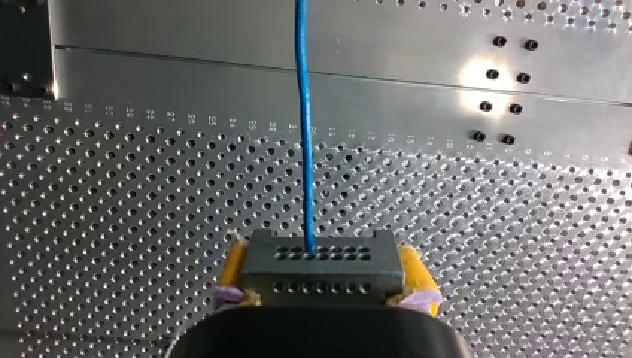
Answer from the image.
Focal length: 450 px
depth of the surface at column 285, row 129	44.7 cm
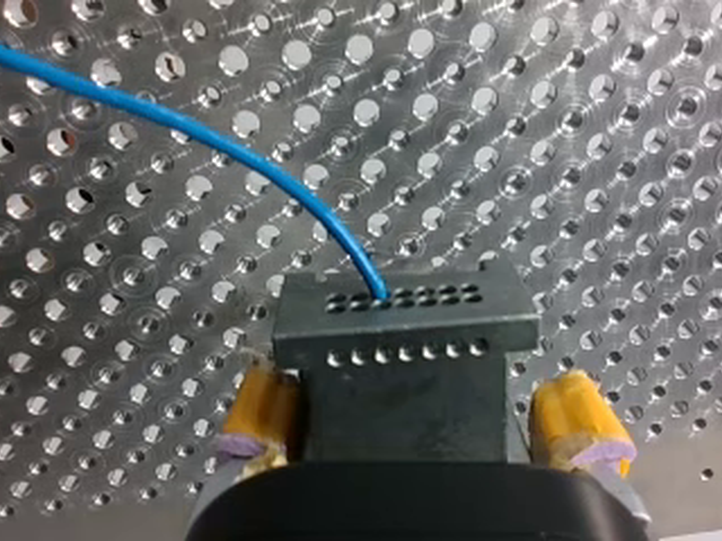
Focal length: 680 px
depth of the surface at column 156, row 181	23.8 cm
